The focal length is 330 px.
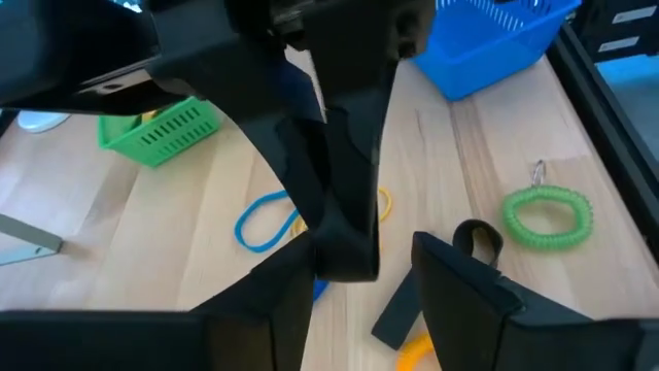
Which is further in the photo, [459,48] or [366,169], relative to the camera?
[459,48]

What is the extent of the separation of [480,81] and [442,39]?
9.0 cm

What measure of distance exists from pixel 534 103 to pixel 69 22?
31.0 centimetres

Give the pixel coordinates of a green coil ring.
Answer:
(549,214)

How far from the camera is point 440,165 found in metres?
0.272

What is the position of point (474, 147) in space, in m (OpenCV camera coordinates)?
(0.116, -0.034, 0.273)

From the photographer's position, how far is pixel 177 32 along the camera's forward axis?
0.085 m

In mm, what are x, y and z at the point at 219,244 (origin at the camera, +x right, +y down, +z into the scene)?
(-97, 48, 287)

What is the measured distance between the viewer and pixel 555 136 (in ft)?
0.851

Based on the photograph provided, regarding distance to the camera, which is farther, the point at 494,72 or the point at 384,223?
the point at 494,72

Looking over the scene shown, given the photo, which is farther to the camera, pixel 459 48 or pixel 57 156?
pixel 57 156

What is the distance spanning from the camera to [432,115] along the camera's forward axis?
30.1cm

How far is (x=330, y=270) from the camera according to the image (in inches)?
3.91

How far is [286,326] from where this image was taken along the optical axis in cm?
6.7

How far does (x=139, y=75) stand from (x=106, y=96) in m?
0.024

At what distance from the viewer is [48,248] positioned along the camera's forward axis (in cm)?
32.4

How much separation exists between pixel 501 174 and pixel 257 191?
8.11 inches

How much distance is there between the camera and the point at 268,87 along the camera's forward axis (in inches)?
3.41

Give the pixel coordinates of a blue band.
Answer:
(262, 223)
